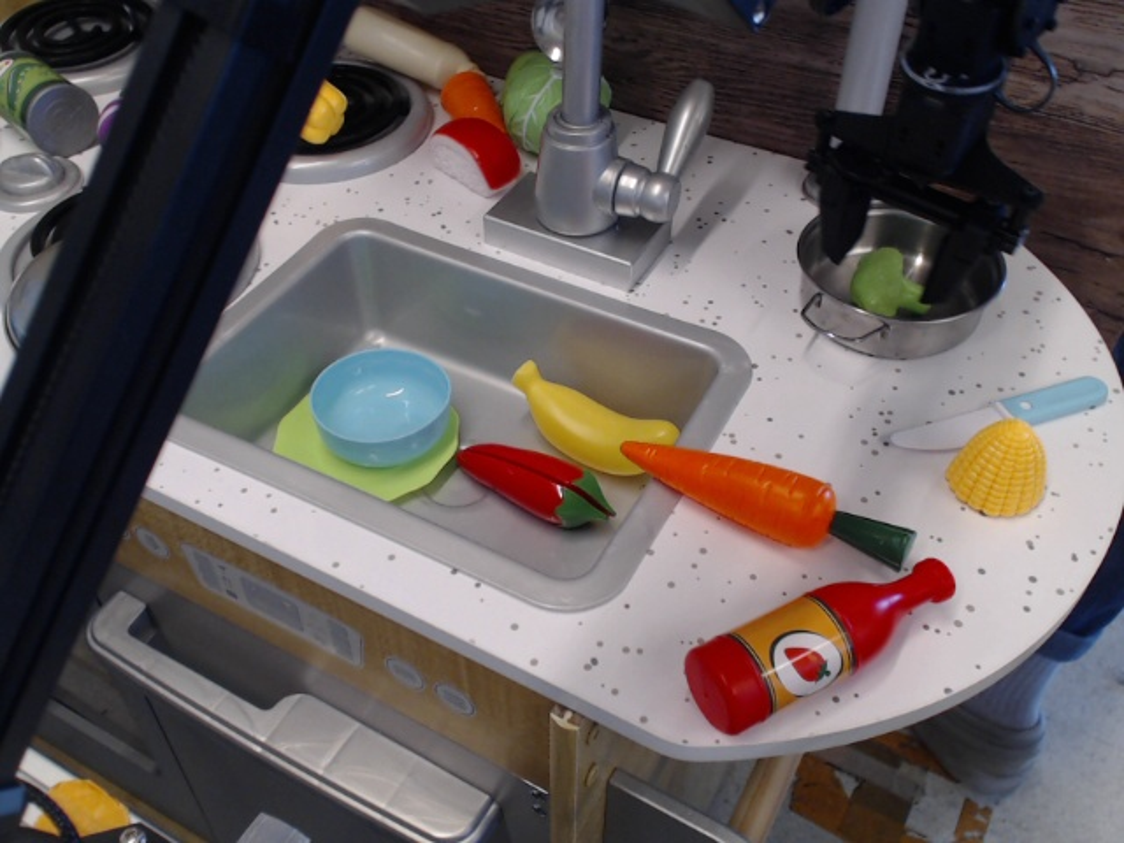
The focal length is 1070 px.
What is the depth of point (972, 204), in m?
0.46
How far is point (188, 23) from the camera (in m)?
0.16
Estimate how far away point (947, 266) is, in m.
0.47
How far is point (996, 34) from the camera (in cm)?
40.2
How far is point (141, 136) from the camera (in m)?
0.16
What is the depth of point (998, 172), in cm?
45.2
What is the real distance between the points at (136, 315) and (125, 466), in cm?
2.8
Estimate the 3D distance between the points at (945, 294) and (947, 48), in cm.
11.5
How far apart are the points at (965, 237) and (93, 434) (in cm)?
38.6
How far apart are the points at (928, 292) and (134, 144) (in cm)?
40.0
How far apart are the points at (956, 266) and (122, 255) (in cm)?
39.0
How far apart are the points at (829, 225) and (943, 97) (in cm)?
8.7
